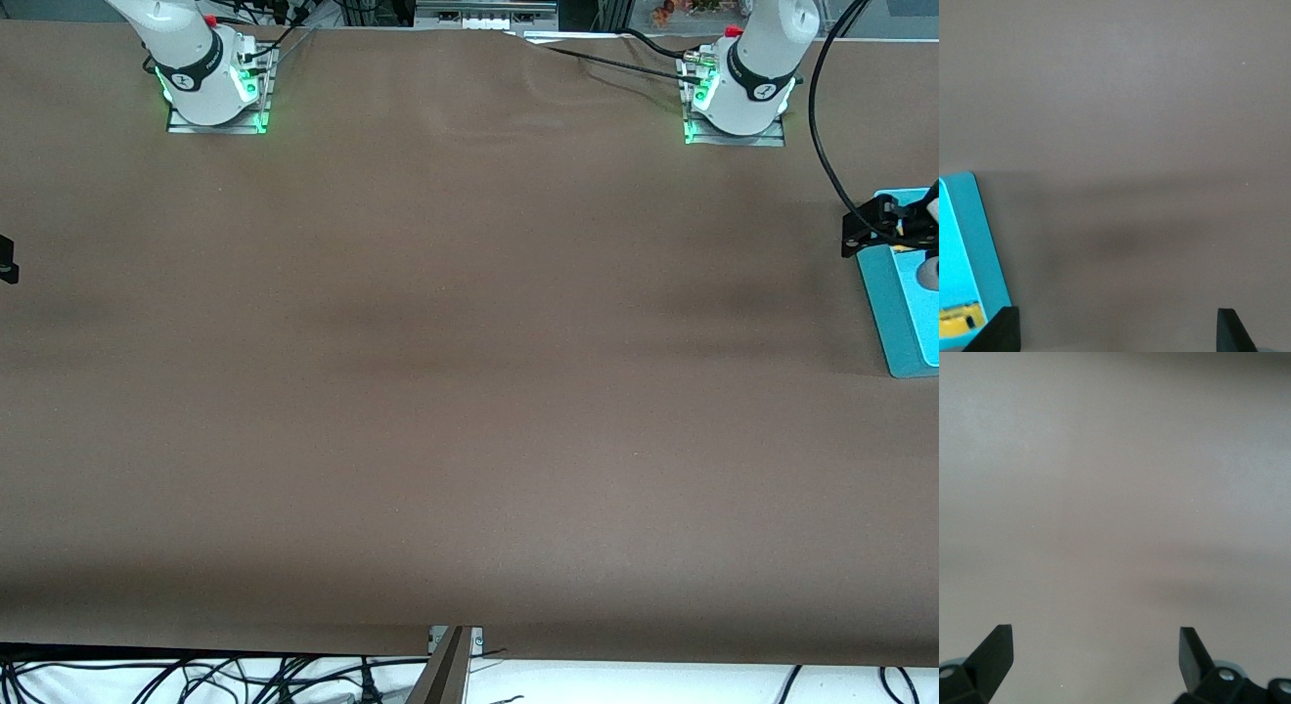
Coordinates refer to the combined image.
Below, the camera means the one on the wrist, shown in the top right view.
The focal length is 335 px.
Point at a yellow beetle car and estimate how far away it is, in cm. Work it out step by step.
Pixel: (953, 321)
Opposite edges: (952, 307), (959, 336)
Size in the image = sqrt((959 - 952)^2 + (336 - 307)^2) = 30 px
Actual size: about 5.0 cm
Depth = focal length * actual size / size in the image = 335 * 5.0 / 30 = 55.8 cm
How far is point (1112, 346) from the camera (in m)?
0.633
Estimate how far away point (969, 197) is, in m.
0.512
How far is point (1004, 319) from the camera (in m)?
0.135
